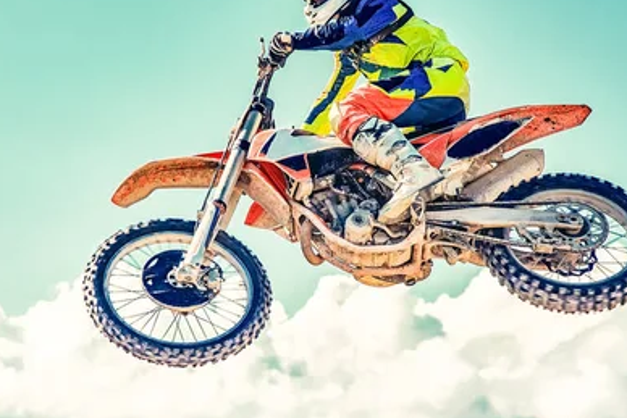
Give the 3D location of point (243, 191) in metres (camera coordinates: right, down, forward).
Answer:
(-0.65, -0.16, 11.39)

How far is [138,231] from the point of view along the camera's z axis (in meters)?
11.7

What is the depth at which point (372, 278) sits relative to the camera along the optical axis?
444 inches

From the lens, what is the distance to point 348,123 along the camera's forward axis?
1090 cm

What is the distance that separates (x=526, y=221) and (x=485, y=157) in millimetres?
740

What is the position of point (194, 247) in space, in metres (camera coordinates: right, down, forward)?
(-1.07, 0.35, 11.05)

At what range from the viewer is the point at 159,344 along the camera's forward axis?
1089 centimetres

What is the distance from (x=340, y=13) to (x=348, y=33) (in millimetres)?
325

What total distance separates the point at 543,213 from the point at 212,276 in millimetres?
3028

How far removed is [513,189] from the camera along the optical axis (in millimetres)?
11204

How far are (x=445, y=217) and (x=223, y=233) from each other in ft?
6.94

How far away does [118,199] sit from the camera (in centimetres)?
1167

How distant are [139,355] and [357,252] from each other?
2.16 metres

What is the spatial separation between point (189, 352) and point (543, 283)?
10.4 ft

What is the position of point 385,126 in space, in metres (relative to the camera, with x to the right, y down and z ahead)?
(0.63, -0.72, 10.82)

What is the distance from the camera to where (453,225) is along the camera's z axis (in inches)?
427

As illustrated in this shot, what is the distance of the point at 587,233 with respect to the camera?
10.8m

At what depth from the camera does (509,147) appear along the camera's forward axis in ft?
36.3
